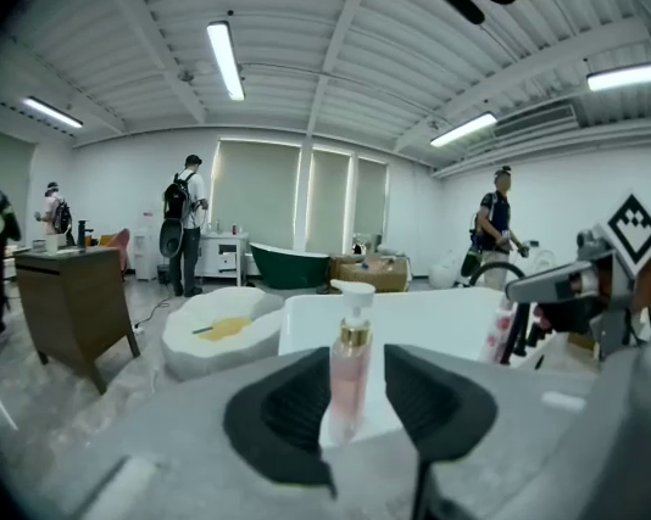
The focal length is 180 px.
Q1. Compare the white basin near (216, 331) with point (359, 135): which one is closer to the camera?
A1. The white basin near (216, 331)

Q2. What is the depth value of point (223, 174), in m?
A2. 2.782 m

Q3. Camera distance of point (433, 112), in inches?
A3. 72.3 in

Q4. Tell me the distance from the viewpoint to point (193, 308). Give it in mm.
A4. 1248 mm

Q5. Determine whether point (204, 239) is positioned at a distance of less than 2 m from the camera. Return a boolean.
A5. False

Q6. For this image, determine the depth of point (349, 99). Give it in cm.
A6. 199.6 cm

